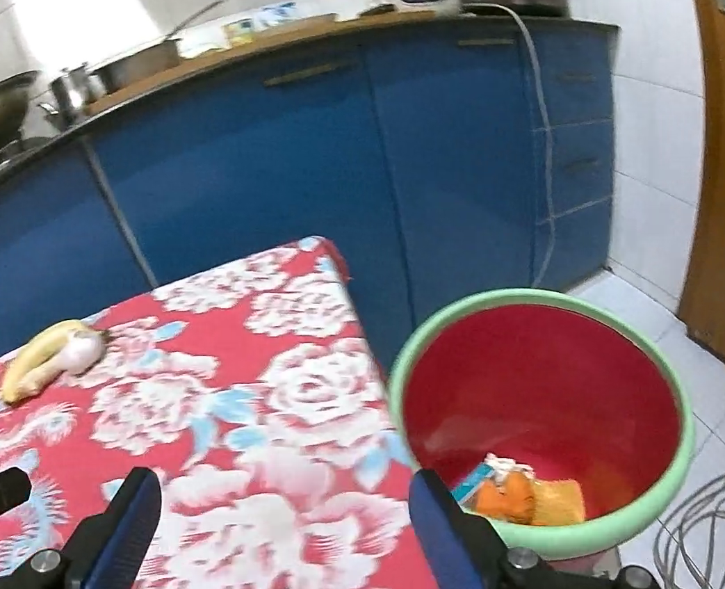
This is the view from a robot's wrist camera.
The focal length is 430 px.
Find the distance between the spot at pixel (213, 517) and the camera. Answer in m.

Maybe 0.23 meters.

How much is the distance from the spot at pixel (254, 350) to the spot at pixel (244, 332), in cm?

4 centimeters

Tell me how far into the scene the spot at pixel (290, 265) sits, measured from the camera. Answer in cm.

About 48 centimeters from the camera.

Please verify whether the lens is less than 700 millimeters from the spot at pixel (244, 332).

Yep

